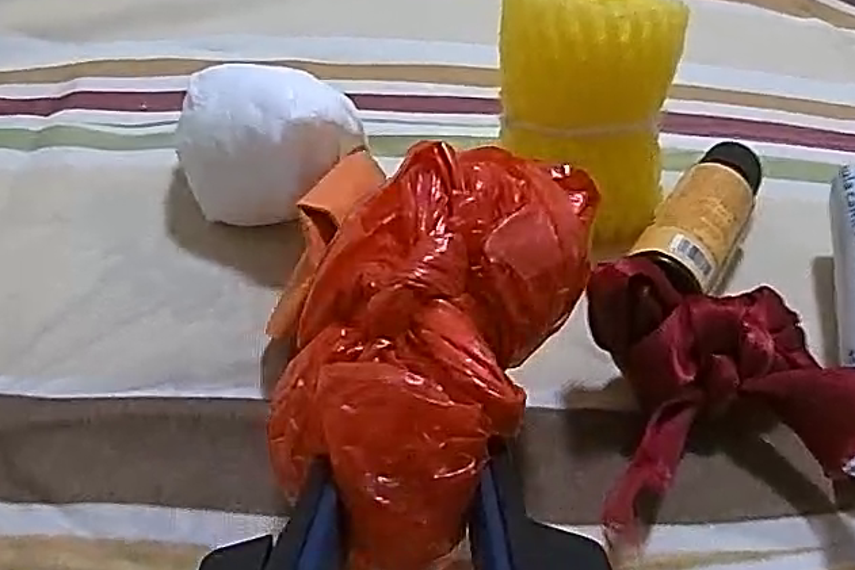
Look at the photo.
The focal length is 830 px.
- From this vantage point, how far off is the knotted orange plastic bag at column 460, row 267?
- 126 mm.
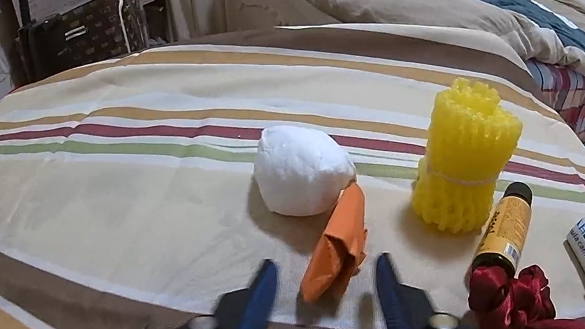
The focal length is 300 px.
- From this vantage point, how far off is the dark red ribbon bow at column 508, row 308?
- 103 mm.
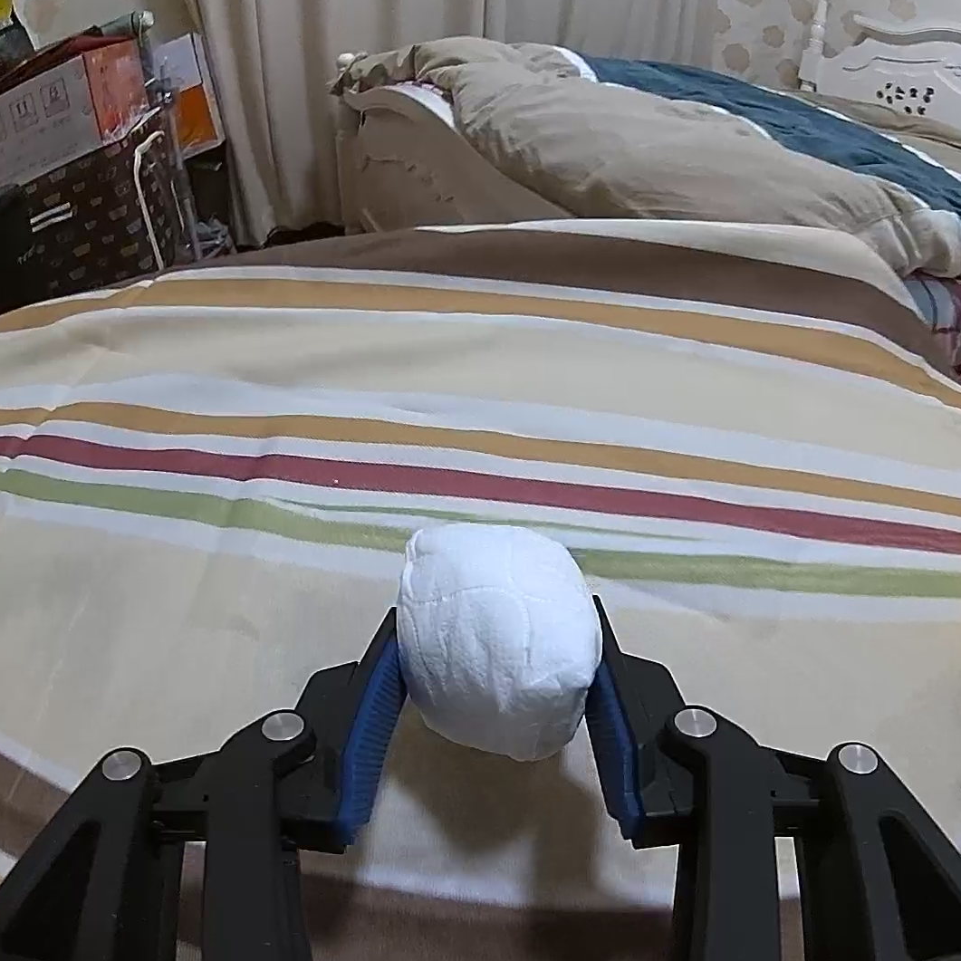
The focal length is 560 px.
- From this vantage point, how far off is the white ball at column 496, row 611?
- 96 mm.
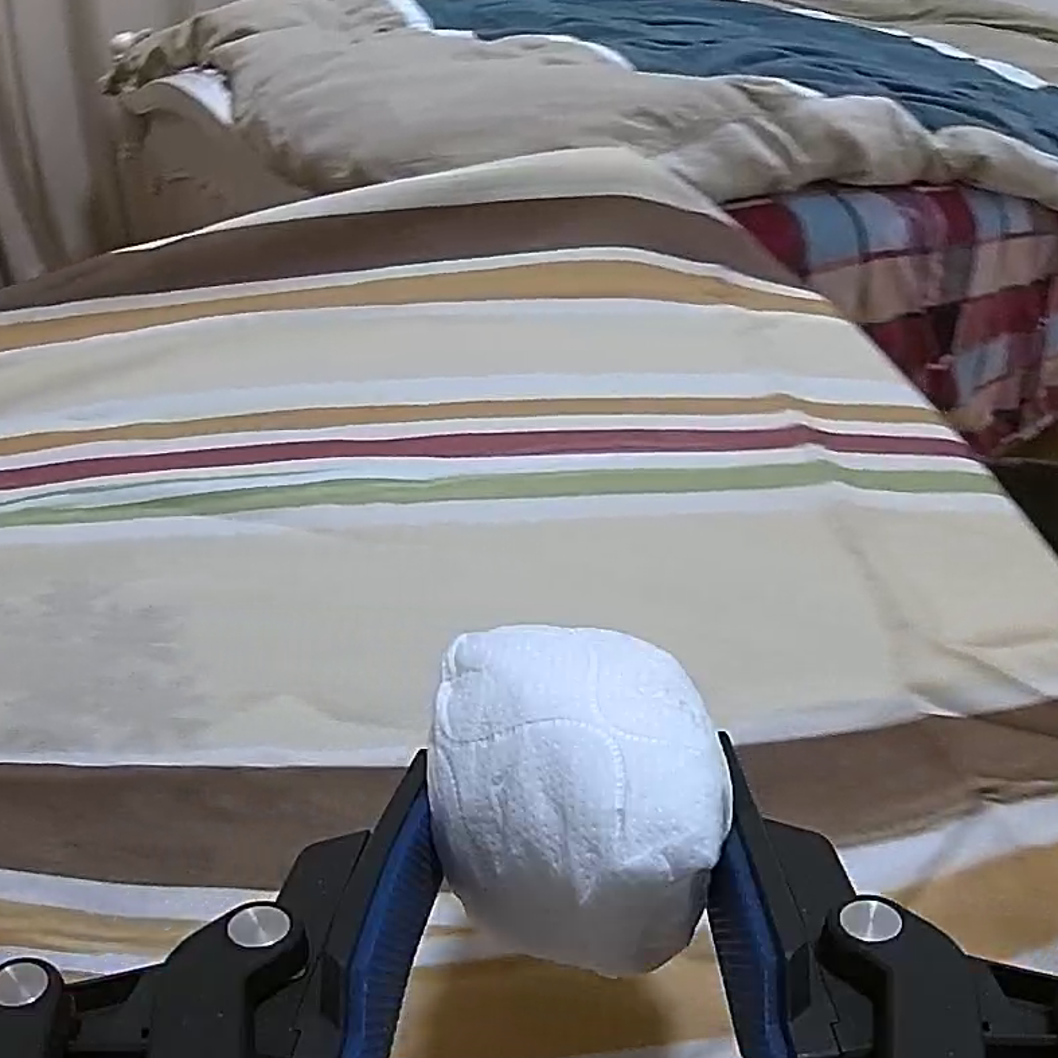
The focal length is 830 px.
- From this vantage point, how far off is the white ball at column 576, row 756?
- 95 mm.
